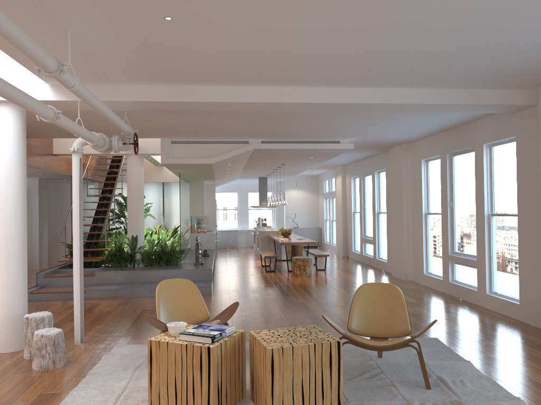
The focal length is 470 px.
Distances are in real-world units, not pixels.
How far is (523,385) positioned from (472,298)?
337cm

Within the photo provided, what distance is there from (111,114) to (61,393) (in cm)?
254

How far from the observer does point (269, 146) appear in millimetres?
8286

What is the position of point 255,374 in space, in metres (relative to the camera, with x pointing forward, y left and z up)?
(3.44, 0.11, -1.27)

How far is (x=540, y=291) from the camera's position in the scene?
5.51 meters

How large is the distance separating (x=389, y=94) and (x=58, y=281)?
6525 mm

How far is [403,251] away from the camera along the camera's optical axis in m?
9.33

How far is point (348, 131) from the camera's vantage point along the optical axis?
7.61m

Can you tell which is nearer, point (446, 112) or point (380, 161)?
point (446, 112)

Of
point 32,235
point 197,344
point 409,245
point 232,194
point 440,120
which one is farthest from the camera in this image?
point 232,194

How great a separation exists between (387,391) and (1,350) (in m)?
3.90

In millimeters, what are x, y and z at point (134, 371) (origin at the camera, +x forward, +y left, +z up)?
(4197, 1214, -1517)

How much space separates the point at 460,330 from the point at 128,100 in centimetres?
457

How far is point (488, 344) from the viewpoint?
4.90 metres

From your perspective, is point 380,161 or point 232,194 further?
point 232,194

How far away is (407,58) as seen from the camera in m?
4.22

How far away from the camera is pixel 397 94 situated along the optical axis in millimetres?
5282

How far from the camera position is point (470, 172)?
715 centimetres

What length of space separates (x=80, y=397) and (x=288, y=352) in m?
1.75

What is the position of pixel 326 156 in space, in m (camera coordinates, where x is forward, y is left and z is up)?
(9.74, -1.16, 0.95)

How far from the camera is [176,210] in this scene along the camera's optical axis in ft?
44.3

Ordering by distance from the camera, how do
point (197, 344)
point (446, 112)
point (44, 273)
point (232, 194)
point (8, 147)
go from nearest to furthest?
point (197, 344)
point (8, 147)
point (446, 112)
point (44, 273)
point (232, 194)
